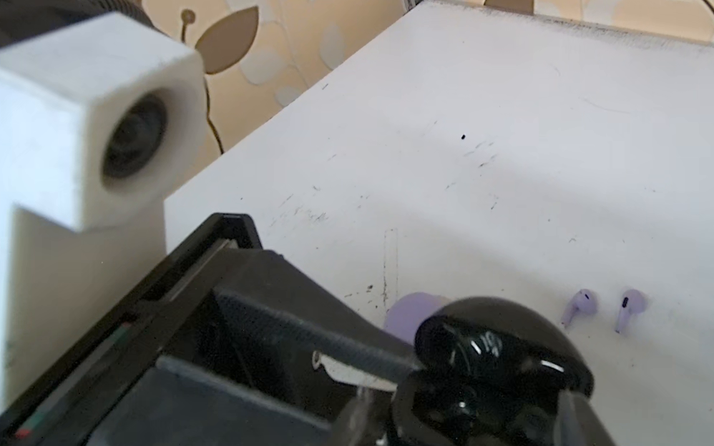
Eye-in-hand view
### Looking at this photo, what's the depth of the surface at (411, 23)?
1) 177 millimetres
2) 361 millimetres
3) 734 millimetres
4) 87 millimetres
3

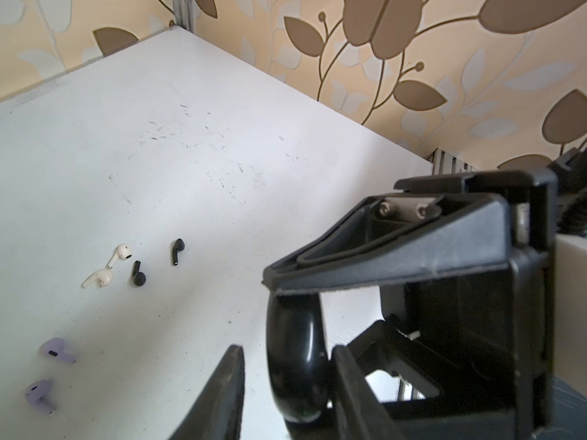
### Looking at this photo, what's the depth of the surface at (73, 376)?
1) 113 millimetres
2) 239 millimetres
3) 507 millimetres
2

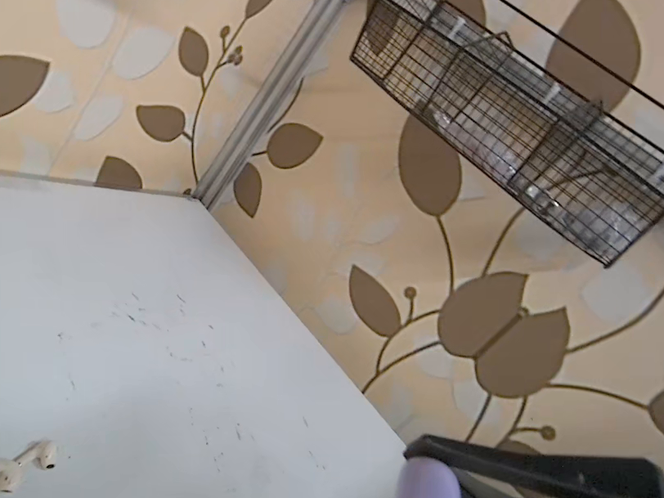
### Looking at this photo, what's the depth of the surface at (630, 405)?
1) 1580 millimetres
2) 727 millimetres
2

